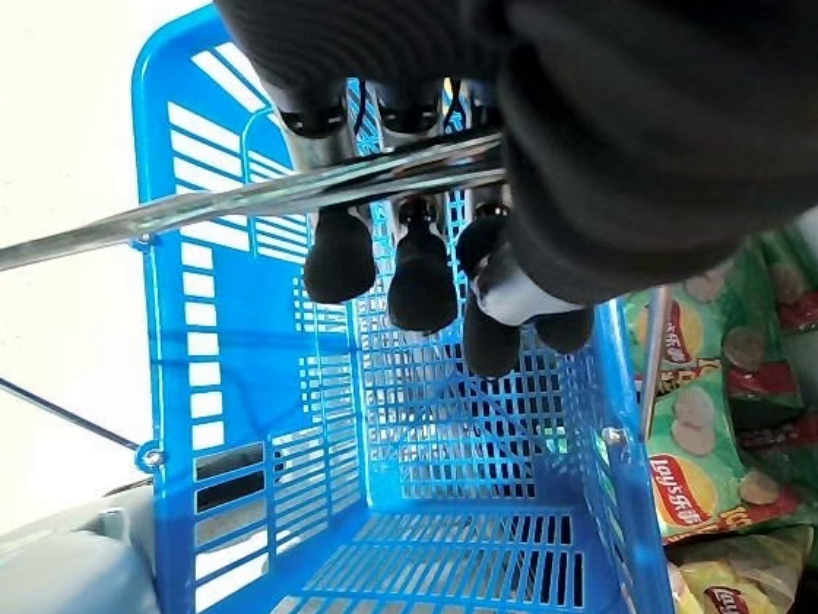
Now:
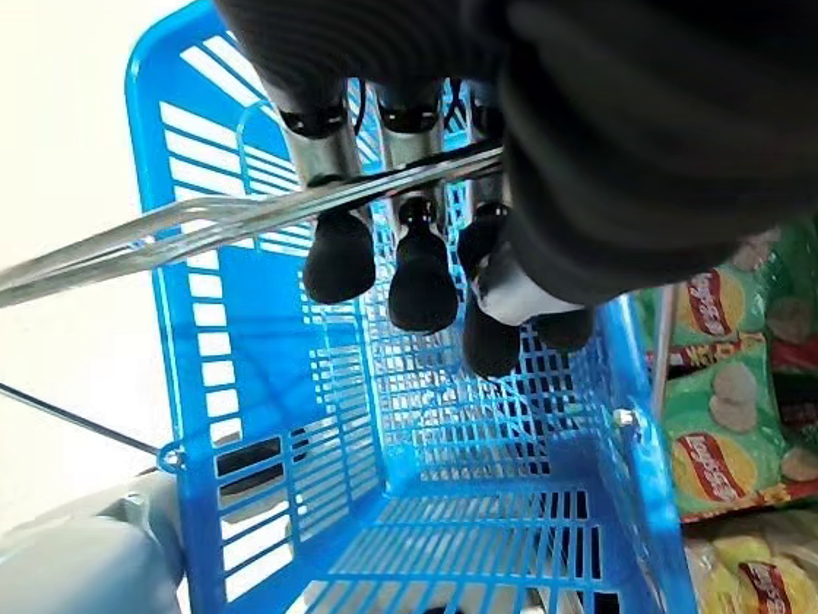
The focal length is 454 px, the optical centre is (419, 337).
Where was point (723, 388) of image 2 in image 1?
[684, 412]
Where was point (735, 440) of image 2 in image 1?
[696, 463]
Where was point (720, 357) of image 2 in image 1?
[682, 383]
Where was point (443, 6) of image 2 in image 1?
on the gripper
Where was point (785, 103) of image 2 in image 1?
on the gripper
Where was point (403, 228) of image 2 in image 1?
on the gripper
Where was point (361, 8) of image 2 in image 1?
on the gripper
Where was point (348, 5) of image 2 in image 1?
on the gripper
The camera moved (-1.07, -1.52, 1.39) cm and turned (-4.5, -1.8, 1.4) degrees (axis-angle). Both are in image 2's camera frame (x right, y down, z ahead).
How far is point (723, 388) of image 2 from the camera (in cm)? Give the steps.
Match in image 1: (684, 412)
Lens distortion: small
Corrected for the turn = (684, 412) rotated by (4.5, 1.8, -1.4) degrees = (702, 370)
Shift in x = 702 - 723 = -21 px
Pixels from centre = 702 - 419 = 283 px
Depth = (focal length * move right - pixels from centre * move ahead) / shift = (454 * (-1.07) - 283 * 1.39) / (-21) = (-485.78 - 393.37) / (-21) = -879.15 / (-21) = 41.9 cm
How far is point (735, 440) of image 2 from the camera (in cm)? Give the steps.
Match in image 1: (696, 463)
Lens distortion: small
Corrected for the turn = (696, 463) rotated by (4.5, 1.8, -1.4) degrees = (713, 421)
Shift in x = 713 - 735 = -22 px
Pixels from centre = 713 - 419 = 294 px
Depth = (focal length * move right - pixels from centre * move ahead) / shift = (454 * (-1.07) - 294 * 1.39) / (-22) = (-485.78 - 408.66) / (-22) = -894.44 / (-22) = 40.7 cm
